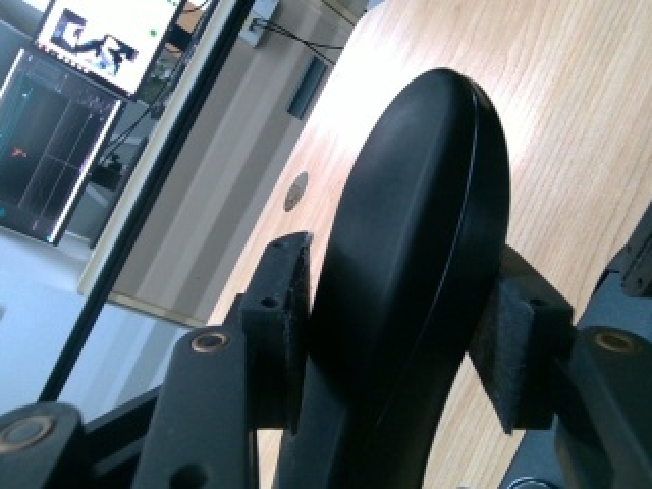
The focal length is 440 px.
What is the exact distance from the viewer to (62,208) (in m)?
1.724

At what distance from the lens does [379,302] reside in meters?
0.076

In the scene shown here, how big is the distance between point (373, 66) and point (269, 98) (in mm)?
1130

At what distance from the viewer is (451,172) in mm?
73

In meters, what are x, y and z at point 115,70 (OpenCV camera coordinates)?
(-0.795, -0.658, 1.685)

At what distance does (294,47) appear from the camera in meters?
1.495

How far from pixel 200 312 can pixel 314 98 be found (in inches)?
33.79

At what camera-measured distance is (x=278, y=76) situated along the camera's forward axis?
1502mm

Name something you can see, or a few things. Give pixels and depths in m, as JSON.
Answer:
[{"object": "lit monitor", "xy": [102, 41], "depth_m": 1.650}]

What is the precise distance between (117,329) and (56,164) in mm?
734

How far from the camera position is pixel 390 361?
7.7 cm

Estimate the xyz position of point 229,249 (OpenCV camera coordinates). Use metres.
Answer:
(-0.344, 0.018, 1.591)

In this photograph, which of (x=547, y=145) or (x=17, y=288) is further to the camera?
(x=17, y=288)

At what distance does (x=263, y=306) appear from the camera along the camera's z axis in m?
0.075

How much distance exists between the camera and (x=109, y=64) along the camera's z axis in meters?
1.673

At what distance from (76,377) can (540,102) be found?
1.525 meters

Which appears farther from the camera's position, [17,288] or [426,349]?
[17,288]

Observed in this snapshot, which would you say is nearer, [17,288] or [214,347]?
[214,347]
